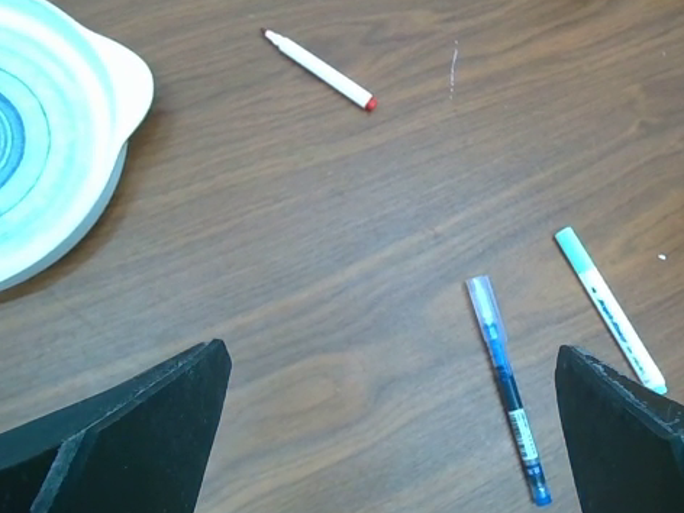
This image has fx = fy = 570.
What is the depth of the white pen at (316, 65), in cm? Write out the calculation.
Actual size ≈ 8.7 cm
Opposite edges: (264, 29), (374, 106)
Size in the image = √((374 - 264)² + (106 - 29)²) = 134 px
Distance = focal length × actual size / size in the image = 570 × 8.7 / 134 = 37.0 cm
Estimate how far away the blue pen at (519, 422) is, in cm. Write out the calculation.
Actual size ≈ 14.1 cm
Opposite edges: (476, 277), (544, 504)
Size in the image = √((544 - 476)² + (504 - 277)²) = 237 px
Distance = focal length × actual size / size in the image = 570 × 14.1 / 237 = 33.9 cm
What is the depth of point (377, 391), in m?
0.332
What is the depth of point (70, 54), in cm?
31.9
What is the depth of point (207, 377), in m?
0.133
